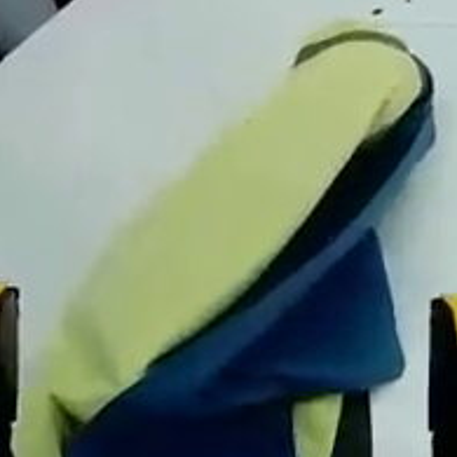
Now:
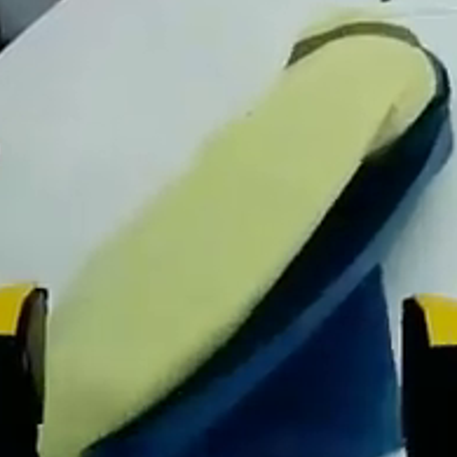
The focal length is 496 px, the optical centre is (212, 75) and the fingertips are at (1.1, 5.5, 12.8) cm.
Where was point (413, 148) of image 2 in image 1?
[401, 137]
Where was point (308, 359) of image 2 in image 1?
[312, 304]
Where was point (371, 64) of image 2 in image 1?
[365, 67]
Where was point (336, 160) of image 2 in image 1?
[333, 149]
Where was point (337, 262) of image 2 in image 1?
[339, 223]
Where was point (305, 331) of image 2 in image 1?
[308, 282]
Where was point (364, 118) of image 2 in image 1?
[360, 112]
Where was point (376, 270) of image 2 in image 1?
[370, 232]
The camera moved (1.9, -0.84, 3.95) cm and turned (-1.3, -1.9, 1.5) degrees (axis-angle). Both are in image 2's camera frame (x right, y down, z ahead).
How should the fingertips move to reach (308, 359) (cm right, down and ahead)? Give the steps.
Same point in image 1: (312, 304)
Lens distortion: too large to triangulate
Depth ≈ 14.0 cm
Right of the camera ≈ 3.1 cm
Down from the camera ≈ 9.2 cm
Offset = (right, down, depth) − fingertips = (3.1, 9.2, 14.0) − (1.1, 5.5, 12.8) = (2.0, 3.7, 1.2) cm
Between the fingers? no
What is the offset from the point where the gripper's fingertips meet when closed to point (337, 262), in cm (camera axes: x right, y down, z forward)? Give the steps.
Same point in image 1: (339, 223)
Lens distortion: too large to triangulate
Depth ≈ 15.7 cm
Right of the camera ≈ 4.2 cm
Down from the camera ≈ 6.4 cm
Offset = (right, down, depth) − fingertips = (4.2, 6.4, 15.7) − (1.1, 5.5, 12.8) = (3.1, 0.9, 2.9) cm
Between the fingers? no
